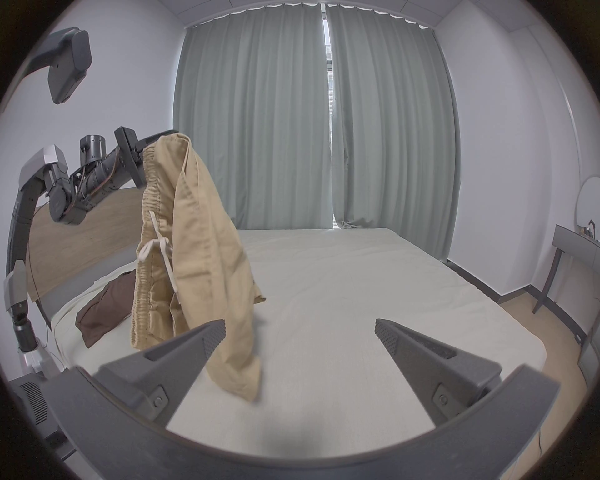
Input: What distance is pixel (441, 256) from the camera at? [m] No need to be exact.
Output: About 1.45m from the camera.
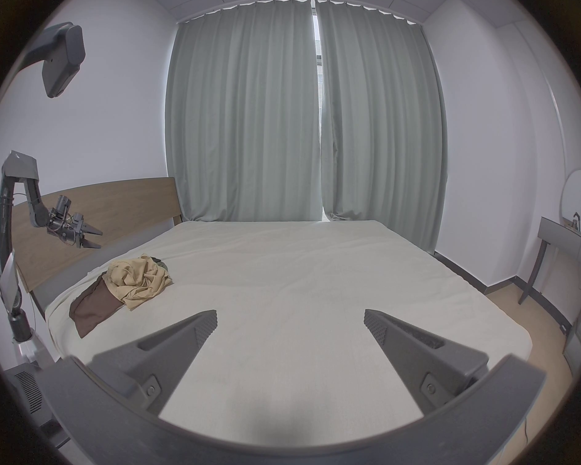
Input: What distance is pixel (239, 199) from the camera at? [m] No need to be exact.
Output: About 1.45m from the camera.
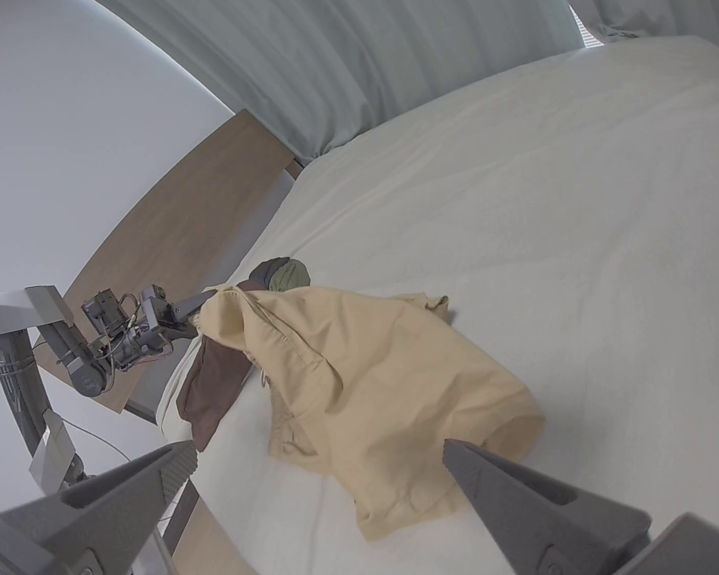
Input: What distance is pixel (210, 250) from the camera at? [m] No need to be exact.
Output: About 1.00m from the camera.
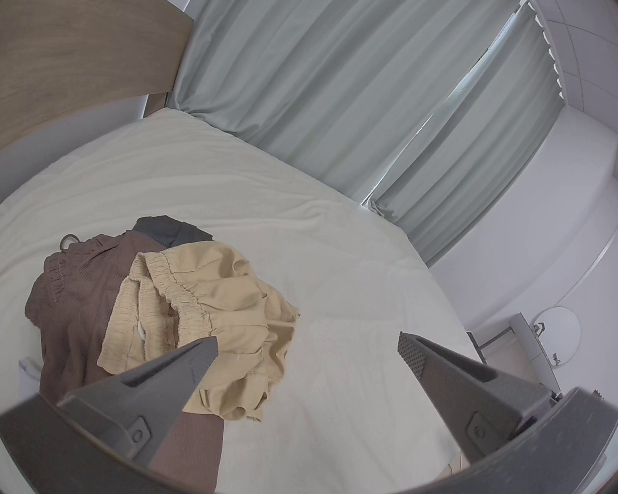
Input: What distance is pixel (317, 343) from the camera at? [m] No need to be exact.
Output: About 0.39m from the camera.
